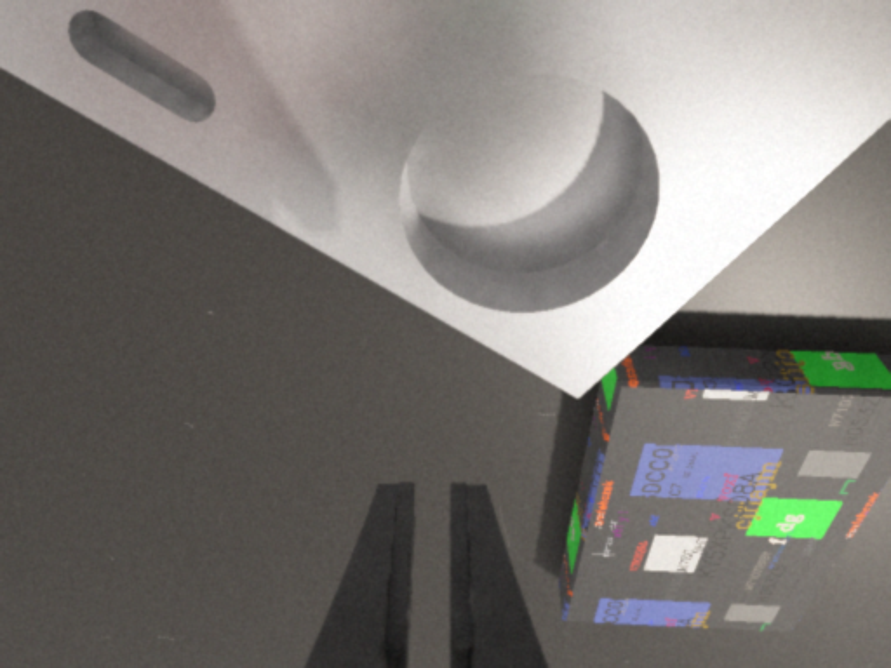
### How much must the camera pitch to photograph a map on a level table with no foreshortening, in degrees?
37 deg

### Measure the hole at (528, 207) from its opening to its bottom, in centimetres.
1.3 cm

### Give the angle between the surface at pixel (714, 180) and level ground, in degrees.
0 deg

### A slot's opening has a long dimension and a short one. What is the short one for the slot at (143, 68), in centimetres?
0.7 cm

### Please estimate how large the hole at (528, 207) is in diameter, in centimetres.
3.8 cm

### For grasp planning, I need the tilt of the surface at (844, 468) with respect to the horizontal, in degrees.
0 deg

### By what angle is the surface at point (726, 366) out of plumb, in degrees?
0 deg

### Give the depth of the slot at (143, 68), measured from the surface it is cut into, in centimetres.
0.7 cm

